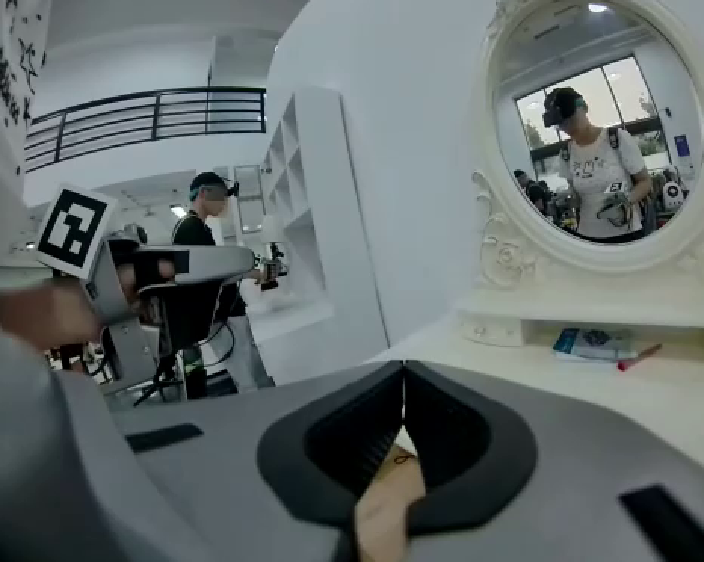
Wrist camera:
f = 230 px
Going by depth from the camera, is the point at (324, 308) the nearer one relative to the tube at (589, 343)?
No
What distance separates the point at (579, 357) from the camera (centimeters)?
Around 29.1 centimeters.
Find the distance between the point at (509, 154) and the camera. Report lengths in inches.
It's 15.9 inches away.
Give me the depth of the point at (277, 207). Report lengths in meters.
Looks like 1.811 meters.
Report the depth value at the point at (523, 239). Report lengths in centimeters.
I'd estimate 42.2 centimeters.
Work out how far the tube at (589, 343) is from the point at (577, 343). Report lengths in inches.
Roughly 1.0 inches.
